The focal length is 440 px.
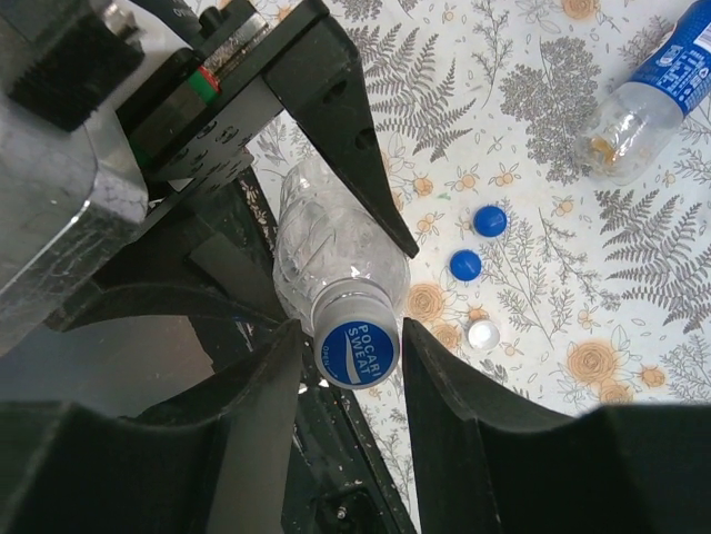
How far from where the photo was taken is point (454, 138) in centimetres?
42.3

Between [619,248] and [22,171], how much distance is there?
456 mm

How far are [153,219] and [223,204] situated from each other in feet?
1.09

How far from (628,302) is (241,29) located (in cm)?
42.7

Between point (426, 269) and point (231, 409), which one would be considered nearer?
point (231, 409)

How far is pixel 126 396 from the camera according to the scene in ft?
1.73

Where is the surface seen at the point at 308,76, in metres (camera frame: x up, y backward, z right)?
(0.046, -0.103, -0.011)

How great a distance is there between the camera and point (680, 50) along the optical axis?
330mm

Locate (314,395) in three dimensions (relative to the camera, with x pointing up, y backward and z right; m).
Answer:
(-0.137, -0.484, -0.045)

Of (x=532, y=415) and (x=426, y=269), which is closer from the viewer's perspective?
(x=532, y=415)

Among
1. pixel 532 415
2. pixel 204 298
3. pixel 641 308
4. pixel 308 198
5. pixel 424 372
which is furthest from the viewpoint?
pixel 641 308

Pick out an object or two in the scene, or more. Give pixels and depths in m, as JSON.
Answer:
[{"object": "Pepsi-labelled bottle", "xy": [656, 94], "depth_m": 0.336}, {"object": "blue Pocari Sweat cap", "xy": [356, 350], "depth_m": 0.148}, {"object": "white cap", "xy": [483, 335], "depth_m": 0.436}]

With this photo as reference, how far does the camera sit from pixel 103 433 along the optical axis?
0.124 feet

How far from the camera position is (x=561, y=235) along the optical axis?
0.41 m

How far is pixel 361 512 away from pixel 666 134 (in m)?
0.47

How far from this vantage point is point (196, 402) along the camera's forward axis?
3.09 inches

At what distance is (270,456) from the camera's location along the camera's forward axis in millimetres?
93

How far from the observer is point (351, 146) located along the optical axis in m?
0.14
